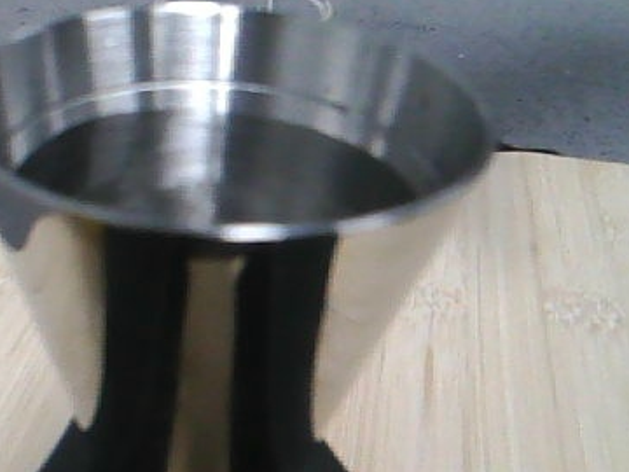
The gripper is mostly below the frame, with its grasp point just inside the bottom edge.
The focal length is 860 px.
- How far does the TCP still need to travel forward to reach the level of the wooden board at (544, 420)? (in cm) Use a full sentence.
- The wooden board at (544, 420) lies ahead of the gripper tips, along the gripper axis, by 7.3cm.
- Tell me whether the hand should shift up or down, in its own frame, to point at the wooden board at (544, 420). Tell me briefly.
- Go down.
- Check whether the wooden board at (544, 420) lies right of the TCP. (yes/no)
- yes
